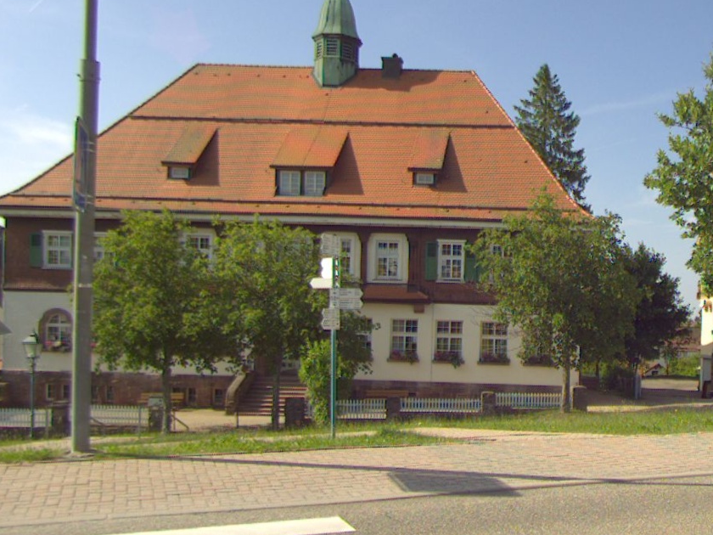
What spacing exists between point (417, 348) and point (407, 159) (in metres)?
8.80

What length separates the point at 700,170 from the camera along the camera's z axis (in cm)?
1340

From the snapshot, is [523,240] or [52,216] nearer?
[523,240]

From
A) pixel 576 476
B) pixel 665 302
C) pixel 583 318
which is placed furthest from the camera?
pixel 665 302

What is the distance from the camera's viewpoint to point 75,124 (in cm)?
898

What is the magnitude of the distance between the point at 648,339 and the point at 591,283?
119 ft

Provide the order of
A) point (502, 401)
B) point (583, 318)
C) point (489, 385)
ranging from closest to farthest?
point (583, 318)
point (502, 401)
point (489, 385)

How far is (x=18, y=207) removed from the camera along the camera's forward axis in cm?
4273

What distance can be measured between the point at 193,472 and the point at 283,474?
837 mm

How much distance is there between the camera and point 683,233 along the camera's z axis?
1385cm

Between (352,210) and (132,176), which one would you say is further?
(132,176)

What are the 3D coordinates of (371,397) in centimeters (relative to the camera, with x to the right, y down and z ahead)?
(61, 478, 3222)

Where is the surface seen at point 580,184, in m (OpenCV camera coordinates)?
(17.89, -6.48, 65.68)

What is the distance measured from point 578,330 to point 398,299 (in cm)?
1049

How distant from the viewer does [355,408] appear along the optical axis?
3223 cm

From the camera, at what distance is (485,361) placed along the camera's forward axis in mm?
38241

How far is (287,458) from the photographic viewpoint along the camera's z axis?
9.00m

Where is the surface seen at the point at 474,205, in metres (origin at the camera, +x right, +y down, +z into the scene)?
(5.50, -2.78, 38.73)

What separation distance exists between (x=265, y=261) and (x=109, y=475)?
2562cm

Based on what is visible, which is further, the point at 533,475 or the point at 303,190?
the point at 303,190

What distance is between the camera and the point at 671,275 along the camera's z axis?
2490 inches

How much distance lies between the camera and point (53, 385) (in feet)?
140

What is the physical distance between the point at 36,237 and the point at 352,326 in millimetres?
18367
